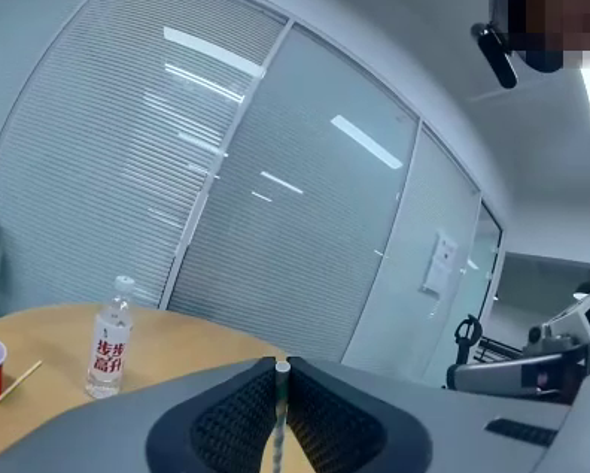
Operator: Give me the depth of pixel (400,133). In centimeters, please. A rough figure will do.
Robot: Approximately 134 cm.
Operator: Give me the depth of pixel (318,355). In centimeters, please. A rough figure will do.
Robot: Approximately 119 cm.
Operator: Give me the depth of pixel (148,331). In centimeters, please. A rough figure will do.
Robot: Approximately 55 cm.
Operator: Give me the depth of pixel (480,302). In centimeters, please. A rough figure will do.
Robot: Approximately 203 cm.
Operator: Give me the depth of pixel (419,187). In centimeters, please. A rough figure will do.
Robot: Approximately 143 cm.
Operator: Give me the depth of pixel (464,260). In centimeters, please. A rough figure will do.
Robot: Approximately 174 cm.
